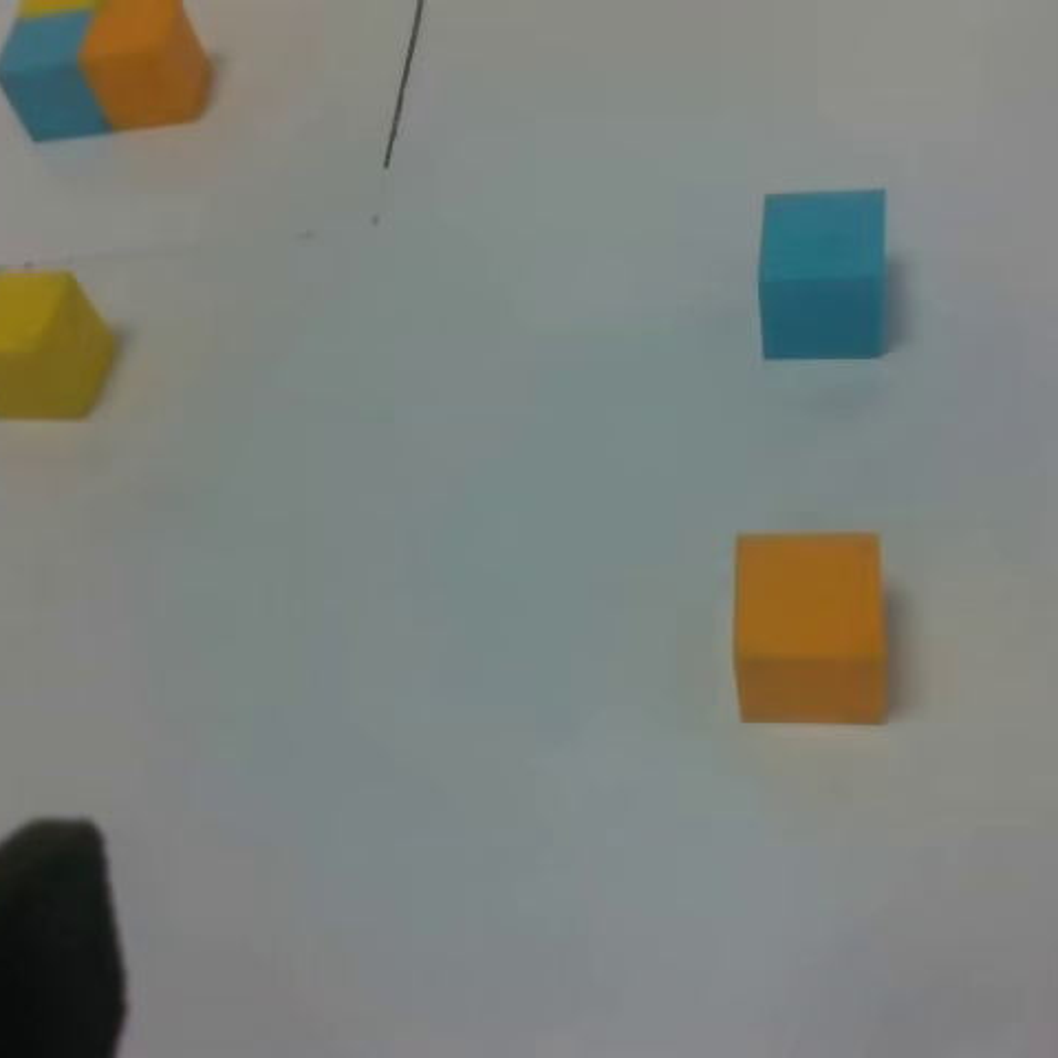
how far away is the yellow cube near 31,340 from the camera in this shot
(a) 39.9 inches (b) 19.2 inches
(b) 19.2 inches
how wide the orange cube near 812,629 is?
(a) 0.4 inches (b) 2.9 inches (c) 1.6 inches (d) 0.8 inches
(c) 1.6 inches
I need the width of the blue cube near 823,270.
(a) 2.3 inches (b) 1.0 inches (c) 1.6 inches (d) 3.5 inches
(c) 1.6 inches
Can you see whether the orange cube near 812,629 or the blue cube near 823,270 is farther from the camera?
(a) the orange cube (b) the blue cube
(b) the blue cube
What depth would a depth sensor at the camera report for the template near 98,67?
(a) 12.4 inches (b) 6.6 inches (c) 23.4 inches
(c) 23.4 inches
